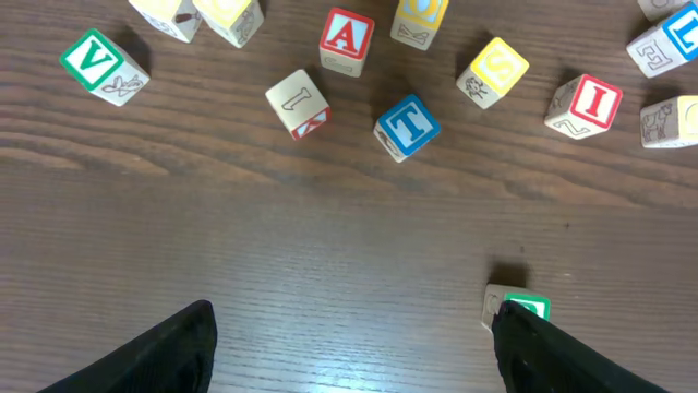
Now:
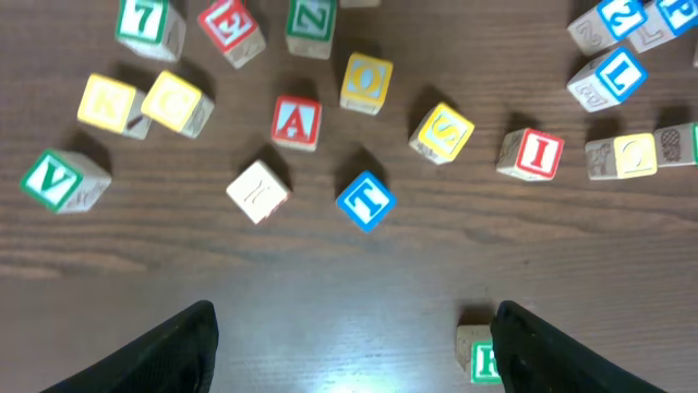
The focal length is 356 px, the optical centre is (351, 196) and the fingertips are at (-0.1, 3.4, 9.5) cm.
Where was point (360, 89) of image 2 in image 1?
[416, 12]
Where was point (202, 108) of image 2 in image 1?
[252, 14]
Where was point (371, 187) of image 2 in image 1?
[415, 111]
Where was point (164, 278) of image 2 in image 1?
[185, 188]
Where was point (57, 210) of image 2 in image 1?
[92, 89]
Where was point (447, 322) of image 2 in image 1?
[476, 278]
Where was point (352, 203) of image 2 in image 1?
[394, 125]
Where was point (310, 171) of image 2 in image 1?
[350, 98]
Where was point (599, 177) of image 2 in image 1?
[654, 144]
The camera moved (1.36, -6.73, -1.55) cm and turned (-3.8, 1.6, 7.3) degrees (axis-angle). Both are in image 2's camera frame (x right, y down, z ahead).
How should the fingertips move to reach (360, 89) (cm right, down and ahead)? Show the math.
Match in image 1: (416, 12)
Lens distortion: small
With the camera's turn undone = (416, 12) rotated by (3.8, -1.6, -7.3) degrees = (382, -25)
Disparity in y = -25 − 89 = -114 px
Pixels from centre = -25 − 196 = -221 px
Depth = (focal length × move down − pixels from centre × move ahead) ÷ disparity = (356 × (-6.73) − (-221) × (-1.55)) ÷ (-114) = (-2395.88 − 342.55) ÷ (-114) = -2738.43 ÷ (-114) = 24.0 cm
Right of the camera = (x − centre x) × depth ÷ focal length = (360 − 351) × 24.0 ÷ 356 = 0.6 cm
Down from the camera = (y − centre y) × depth ÷ focal length = (89 − 196) × 24.0 ÷ 356 = -7.2 cm
Offset = (right, down, depth) − fingertips = (0.6, -7.2, 24.0) − (-0.1, 3.4, 9.5) = (0.7, -10.6, 14.5) cm
If I closed now, would that point be between the fingertips? no
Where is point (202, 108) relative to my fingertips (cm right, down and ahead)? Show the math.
Match in image 1: (252, 14)
Lens distortion: small
With the camera's turn undone = (252, 14) rotated by (3.8, -1.6, -7.3) degrees = (212, -3)
Disparity in y = -3 − 108 = -111 px
Pixels from centre = -3 − 196 = -199 px
Depth = (focal length × move down − pixels from centre × move ahead) ÷ disparity = (356 × (-6.73) − (-199) × (-1.55)) ÷ (-111) = (-2395.88 − 308.45) ÷ (-111) = -2704.33 ÷ (-111) = 24.4 cm
Right of the camera = (x − centre x) × depth ÷ focal length = (202 − 351) × 24.4 ÷ 356 = -10.2 cm
Down from the camera = (y − centre y) × depth ÷ focal length = (108 − 196) × 24.4 ÷ 356 = -6.0 cm
Offset = (right, down, depth) − fingertips = (-10.2, -6.0, 24.4) − (-0.1, 3.4, 9.5) = (-10.1, -9.4, 14.9) cm
If I closed now, would that point be between the fingertips? no
